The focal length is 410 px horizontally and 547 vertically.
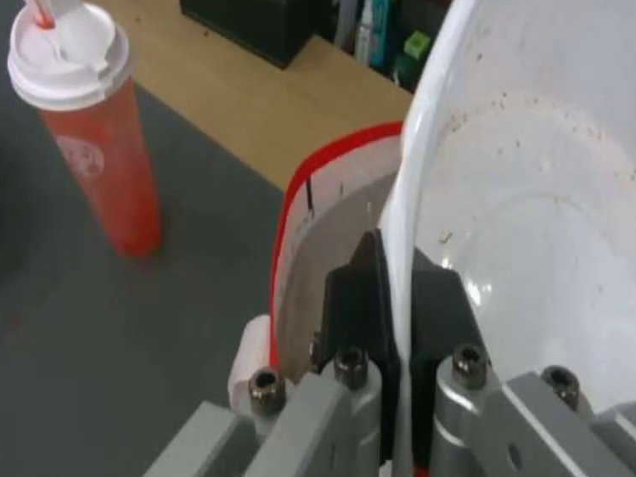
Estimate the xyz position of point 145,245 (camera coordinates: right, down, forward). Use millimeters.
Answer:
(-193, 6, 478)

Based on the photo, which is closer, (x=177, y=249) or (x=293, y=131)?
(x=177, y=249)

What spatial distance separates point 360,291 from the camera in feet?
0.369

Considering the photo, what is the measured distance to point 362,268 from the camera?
0.394 ft

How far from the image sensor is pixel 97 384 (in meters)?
0.410

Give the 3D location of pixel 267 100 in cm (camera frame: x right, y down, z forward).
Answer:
(-7.5, -15.6, 63.4)

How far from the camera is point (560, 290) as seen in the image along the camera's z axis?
0.173 meters

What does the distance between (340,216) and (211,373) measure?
28.4 cm

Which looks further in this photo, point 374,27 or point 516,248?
point 374,27

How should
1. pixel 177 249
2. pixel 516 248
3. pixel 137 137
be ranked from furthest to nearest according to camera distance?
pixel 177 249
pixel 137 137
pixel 516 248

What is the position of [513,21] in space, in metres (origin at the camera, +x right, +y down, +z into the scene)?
(0.075, -0.062, 0.154)

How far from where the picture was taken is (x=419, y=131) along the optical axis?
10.8cm

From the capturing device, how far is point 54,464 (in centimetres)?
37.5

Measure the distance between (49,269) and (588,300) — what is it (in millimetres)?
501

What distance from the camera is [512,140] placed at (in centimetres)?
17.1

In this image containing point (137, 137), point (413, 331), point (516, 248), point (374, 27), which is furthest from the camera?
point (374, 27)

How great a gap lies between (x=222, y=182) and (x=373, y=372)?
47.9cm

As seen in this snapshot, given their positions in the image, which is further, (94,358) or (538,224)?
(94,358)

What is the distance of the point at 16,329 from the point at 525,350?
1.532 ft

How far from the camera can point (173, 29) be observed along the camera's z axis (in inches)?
27.31

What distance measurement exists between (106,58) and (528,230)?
323 millimetres

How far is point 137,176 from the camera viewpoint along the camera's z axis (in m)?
0.423

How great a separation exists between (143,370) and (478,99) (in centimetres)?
37.7
